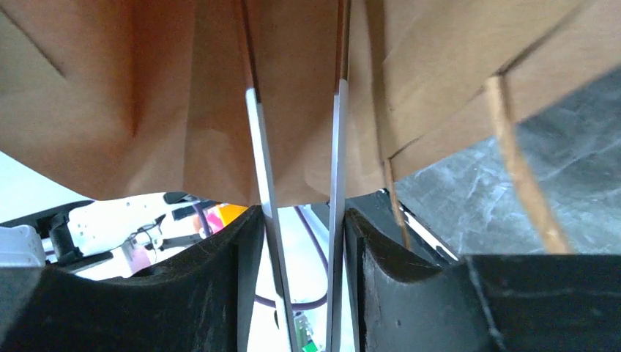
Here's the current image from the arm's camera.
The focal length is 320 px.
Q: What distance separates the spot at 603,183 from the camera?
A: Estimated at 4.8 inches.
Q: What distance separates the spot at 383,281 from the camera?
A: Estimated at 2.4 inches.
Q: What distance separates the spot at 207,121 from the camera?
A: Estimated at 6.1 inches.
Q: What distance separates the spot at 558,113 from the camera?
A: Estimated at 5.1 inches.
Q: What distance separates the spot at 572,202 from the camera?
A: Estimated at 5.3 inches.
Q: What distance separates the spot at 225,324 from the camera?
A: Estimated at 3.3 inches.
